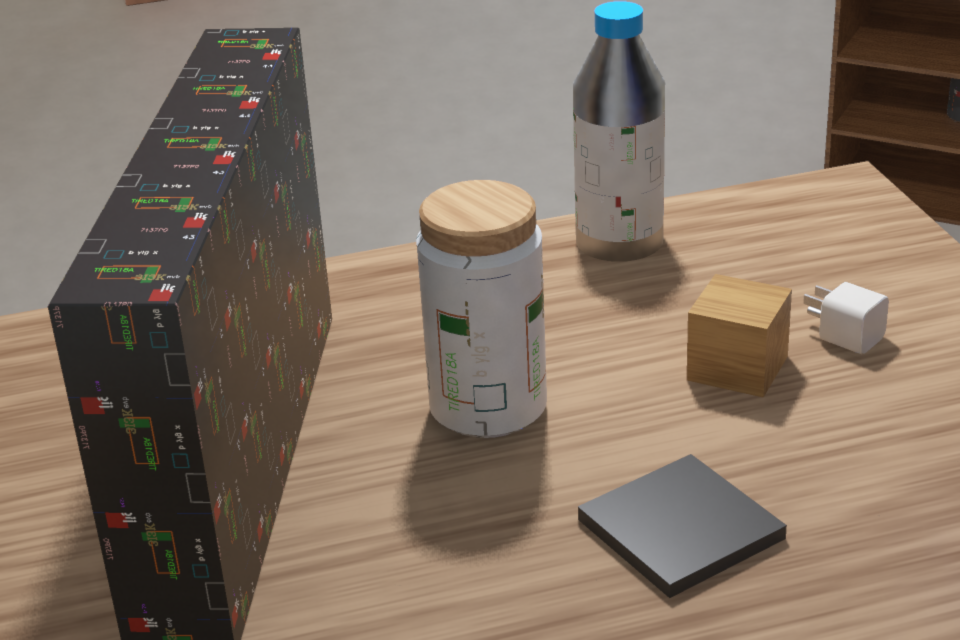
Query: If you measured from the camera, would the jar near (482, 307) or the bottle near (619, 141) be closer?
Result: the jar
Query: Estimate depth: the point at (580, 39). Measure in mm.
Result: 3677 mm
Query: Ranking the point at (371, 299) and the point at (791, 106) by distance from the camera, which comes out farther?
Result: the point at (791, 106)
